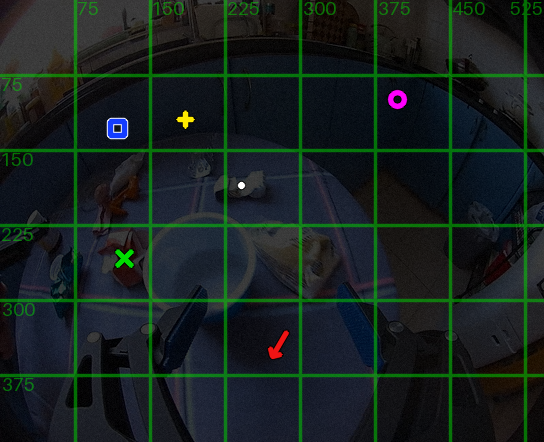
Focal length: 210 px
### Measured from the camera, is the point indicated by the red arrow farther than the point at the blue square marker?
No.

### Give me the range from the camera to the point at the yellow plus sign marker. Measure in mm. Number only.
393

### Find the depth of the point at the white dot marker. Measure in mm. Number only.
256

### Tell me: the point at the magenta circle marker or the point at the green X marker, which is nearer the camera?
point at the green X marker

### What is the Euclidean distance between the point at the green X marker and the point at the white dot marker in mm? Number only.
163

